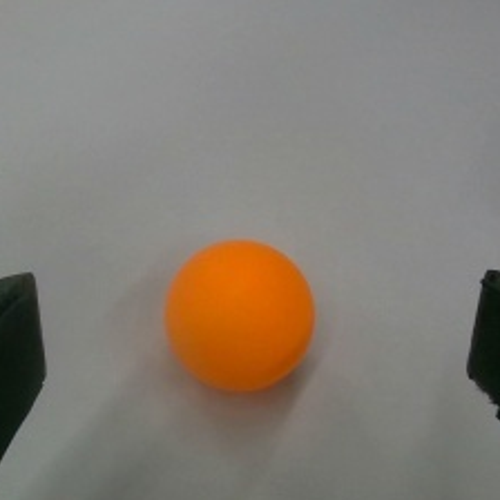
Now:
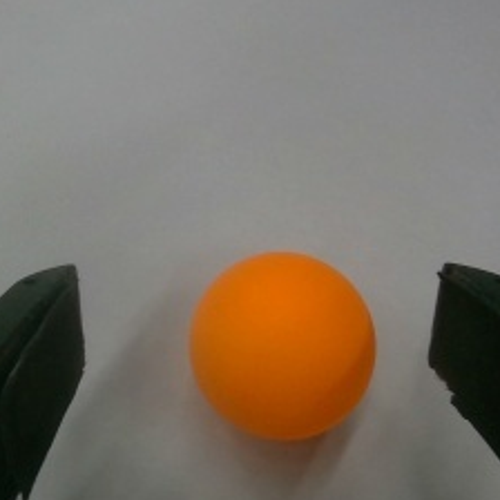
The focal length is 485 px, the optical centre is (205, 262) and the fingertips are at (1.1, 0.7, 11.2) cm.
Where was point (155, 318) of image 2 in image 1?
[135, 301]
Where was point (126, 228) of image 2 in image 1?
[110, 225]
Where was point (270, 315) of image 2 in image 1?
[229, 292]
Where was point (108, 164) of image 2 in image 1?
[96, 168]
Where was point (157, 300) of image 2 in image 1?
[137, 286]
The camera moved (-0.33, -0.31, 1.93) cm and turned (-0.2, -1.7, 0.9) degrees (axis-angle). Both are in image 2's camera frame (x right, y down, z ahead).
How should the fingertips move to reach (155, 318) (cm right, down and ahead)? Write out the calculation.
In image 1: (135, 301)
Lens distortion: small
Without the rotation = (135, 301) rotated by (0.2, 1.7, -0.9) degrees = (150, 300)
Parallax in y = 300 - 318 = -18 px
Pixels from centre = 300 - 262 = 38 px
Depth = (focal length × move down - pixels from centre × move ahead) / parallax = (485 × (-0.31) - 38 × 1.93) / (-18) = (-150.35 - 73.34) / (-18) = -223.69 / (-18) = 12.4 cm
Right of the camera = (x - centre x) × depth / focal length = (155 - 205) × 12.4 / 485 = -1.3 cm
Down from the camera = (y - centre y) × depth / focal length = (318 - 262) × 12.4 / 485 = 1.4 cm
Offset = (right, down, depth) - fingertips = (-1.3, 1.4, 12.4) - (1.1, 0.7, 11.2) = (-2.4, 0.7, 1.2) cm
Between the fingers? maybe
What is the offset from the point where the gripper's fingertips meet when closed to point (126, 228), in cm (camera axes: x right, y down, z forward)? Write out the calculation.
In image 1: (110, 225)
Lens distortion: small
Without the rotation = (110, 225) rotated by (0.2, 1.7, -0.9) degrees = (124, 225)
Parallax in y = 225 - 228 = -3 px, too small to triangulate
Depth ≈ 14.6 cm
Right of the camera = (x - centre x) × depth / focal length = (126 - 205) × 14.6 / 485 = -2.4 cm
Down from the camera = (y - centre y) × depth / focal length = (228 - 262) × 14.6 / 485 = -1.0 cm
Offset = (right, down, depth) - fingertips = (-2.4, -1.0, 14.6) - (1.1, 0.7, 11.2) = (-3.5, -1.7, 3.4) cm
Between the fingers? no
